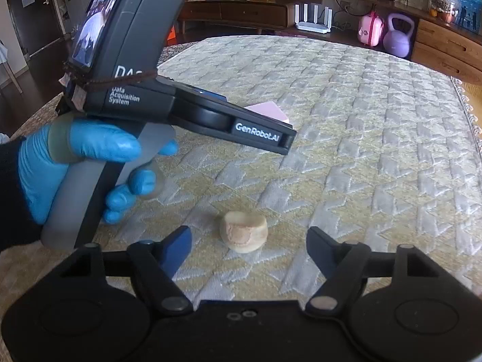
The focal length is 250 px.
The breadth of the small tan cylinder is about 32 millimetres.
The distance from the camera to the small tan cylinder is 155 millimetres.
